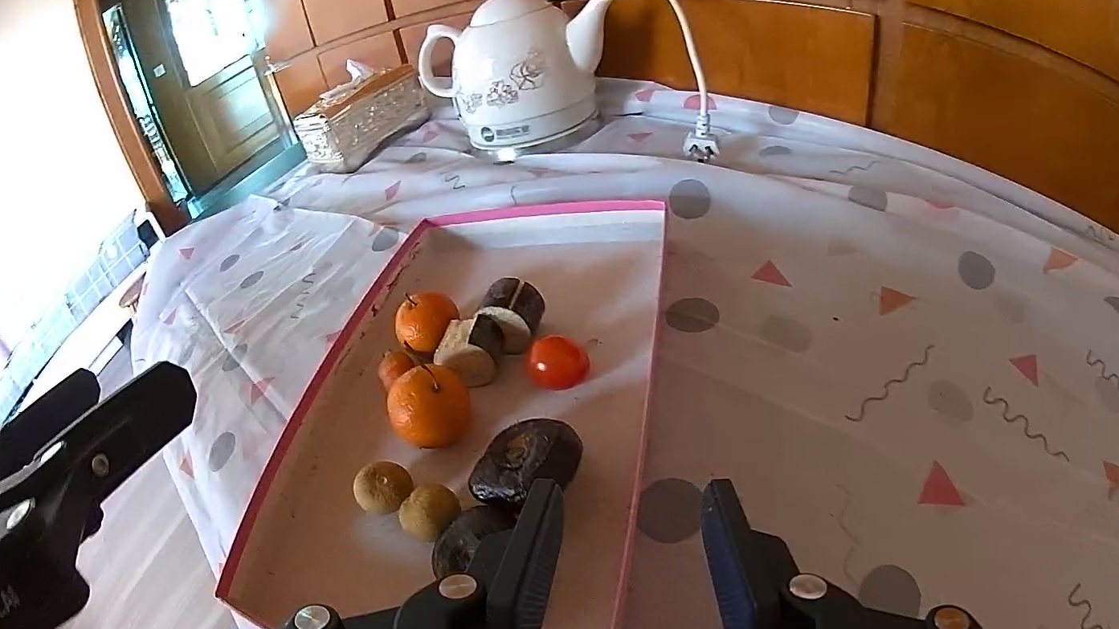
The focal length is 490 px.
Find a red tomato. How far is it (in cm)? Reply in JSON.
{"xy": [558, 361], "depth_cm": 23.7}
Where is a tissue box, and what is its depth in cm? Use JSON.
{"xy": [361, 122], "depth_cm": 53.8}
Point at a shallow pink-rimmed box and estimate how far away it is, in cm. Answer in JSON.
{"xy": [643, 360], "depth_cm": 26.1}
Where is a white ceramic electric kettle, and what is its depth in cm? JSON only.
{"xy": [522, 74], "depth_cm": 40.7}
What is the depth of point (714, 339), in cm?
27.1
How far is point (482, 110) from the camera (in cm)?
43.7
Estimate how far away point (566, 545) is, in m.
0.196
